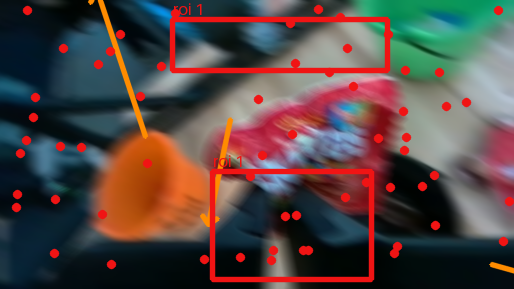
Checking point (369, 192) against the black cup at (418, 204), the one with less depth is point (369, 192).
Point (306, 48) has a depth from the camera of 501 millimetres.
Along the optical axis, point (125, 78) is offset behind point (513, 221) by 1934 millimetres.
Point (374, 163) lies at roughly 100 millimetres from the camera.
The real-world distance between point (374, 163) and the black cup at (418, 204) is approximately 248 millimetres.
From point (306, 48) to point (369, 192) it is 448 millimetres.
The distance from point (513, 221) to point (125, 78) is 2469 millimetres.
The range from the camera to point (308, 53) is 494 millimetres.
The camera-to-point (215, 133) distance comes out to 530 millimetres.
